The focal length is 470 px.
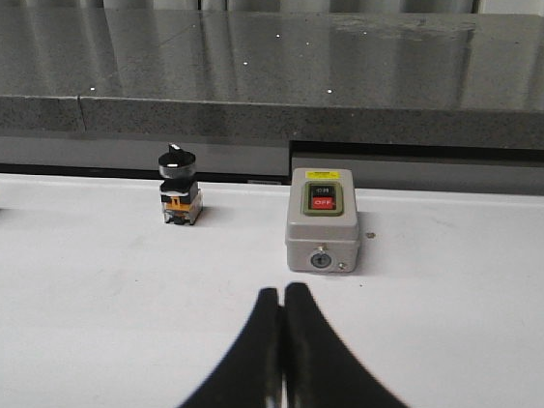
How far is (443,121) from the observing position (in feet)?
1.52

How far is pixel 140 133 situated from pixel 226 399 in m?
0.47

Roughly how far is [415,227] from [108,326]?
28.3cm

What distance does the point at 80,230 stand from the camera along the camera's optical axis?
0.46 metres

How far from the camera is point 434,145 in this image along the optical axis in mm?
480

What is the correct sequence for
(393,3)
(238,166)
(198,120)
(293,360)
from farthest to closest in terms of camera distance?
(393,3), (238,166), (198,120), (293,360)

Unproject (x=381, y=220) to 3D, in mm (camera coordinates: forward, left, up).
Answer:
(466, -107, -17)

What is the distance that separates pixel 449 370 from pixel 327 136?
10.10 inches

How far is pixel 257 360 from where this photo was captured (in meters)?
0.08

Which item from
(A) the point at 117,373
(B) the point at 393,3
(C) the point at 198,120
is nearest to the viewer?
(A) the point at 117,373

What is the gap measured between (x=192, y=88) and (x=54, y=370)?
1.055 ft

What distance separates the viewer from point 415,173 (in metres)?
0.51

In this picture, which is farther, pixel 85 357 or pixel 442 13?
pixel 442 13

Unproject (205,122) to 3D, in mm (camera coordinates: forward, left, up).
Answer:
(496, 70, 85)

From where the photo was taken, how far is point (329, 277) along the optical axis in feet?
1.29

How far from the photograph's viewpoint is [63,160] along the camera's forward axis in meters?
0.56

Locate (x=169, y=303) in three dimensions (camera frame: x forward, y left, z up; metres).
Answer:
(0.371, 0.079, -0.076)

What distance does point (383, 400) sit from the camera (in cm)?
6.8

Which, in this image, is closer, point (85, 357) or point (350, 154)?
point (85, 357)

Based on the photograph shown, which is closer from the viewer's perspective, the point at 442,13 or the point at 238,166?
the point at 238,166

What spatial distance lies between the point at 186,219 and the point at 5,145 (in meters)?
0.26

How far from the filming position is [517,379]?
304 millimetres

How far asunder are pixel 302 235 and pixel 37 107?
0.33 meters
